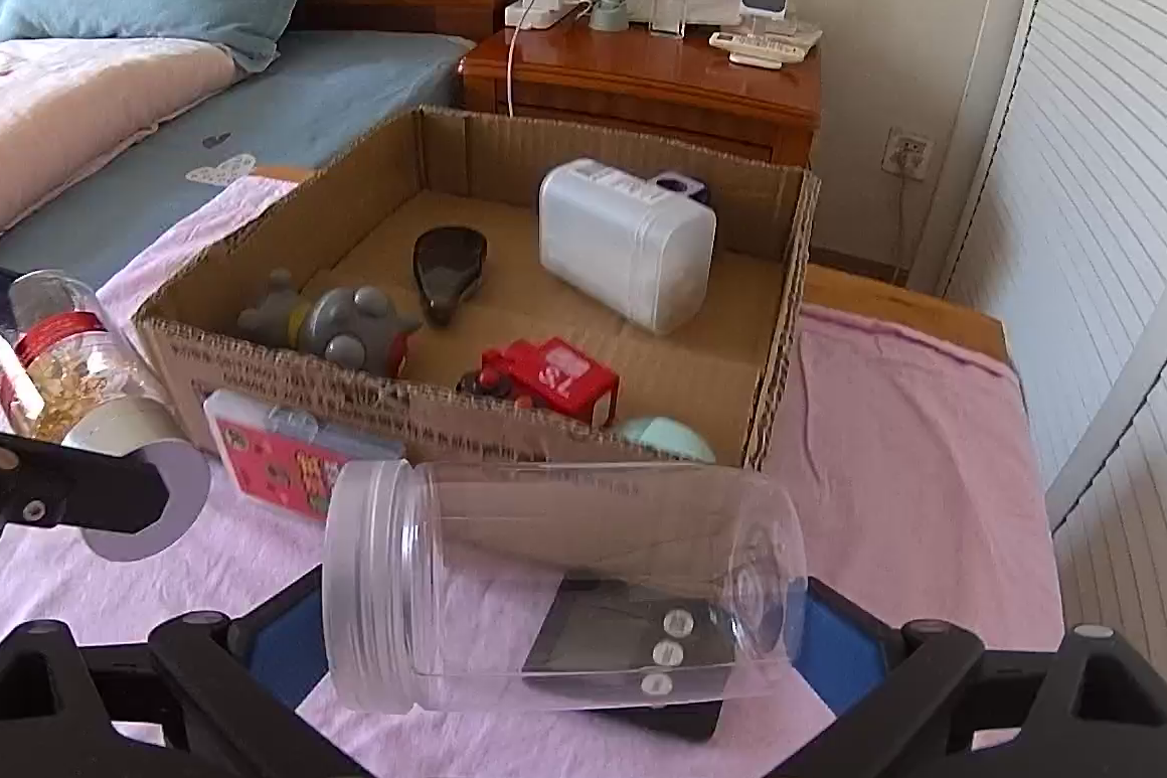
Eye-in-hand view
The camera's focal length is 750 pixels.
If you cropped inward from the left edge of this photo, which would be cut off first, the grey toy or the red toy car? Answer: The grey toy
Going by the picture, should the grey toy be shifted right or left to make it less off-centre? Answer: Right
